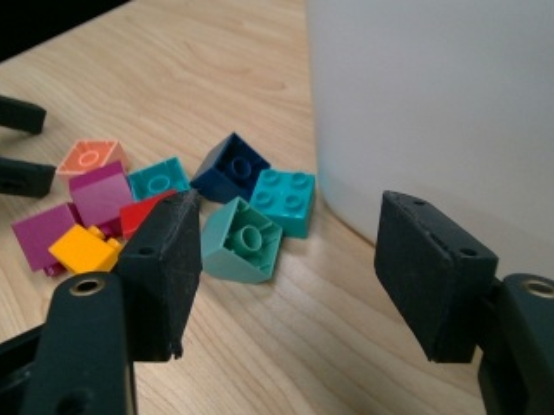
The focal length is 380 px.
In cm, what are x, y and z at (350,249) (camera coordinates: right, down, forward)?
(3.8, 2.2, 20.0)

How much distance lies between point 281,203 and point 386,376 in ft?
0.31

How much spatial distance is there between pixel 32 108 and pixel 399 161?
287 mm

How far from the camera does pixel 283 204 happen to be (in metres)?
0.20

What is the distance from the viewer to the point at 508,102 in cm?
9.4

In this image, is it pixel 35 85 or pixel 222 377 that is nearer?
pixel 222 377

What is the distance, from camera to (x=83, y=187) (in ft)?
0.68

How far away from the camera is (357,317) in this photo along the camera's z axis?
0.580 feet

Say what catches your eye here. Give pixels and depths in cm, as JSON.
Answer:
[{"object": "tilted pale teal brick", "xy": [243, 241], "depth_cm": 19.3}]

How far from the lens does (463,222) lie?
0.418 feet

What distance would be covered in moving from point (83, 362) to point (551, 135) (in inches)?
4.23

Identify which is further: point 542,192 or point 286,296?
point 286,296

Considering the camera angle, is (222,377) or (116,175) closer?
(222,377)

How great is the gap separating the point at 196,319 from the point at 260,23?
1.027ft

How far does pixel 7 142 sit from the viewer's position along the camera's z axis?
0.30 metres

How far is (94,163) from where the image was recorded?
0.23 m

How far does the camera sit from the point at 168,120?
29.3 cm

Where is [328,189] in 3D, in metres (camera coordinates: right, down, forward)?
(0.025, -0.009, 0.191)
